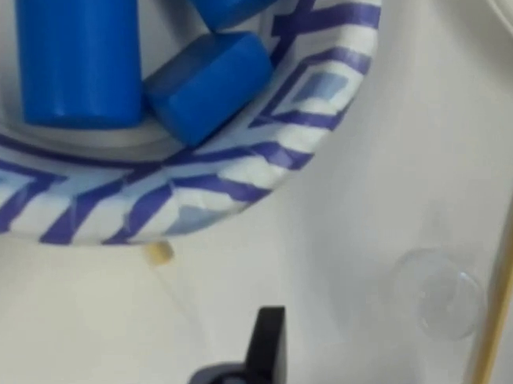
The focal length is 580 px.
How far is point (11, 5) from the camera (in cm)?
15.9
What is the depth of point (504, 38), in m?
0.194
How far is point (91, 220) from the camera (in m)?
0.132
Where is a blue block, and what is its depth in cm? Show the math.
Pixel: (203, 86)
Edges: (160, 122), (259, 40)
Size in pixels = sqrt((259 - 160)^2 + (122 - 40)^2) = 129 px
Physical size: about 3.4 cm
Distance = focal length * physical size / size in pixels = 580 * 3.4 / 129 = 15.3 cm
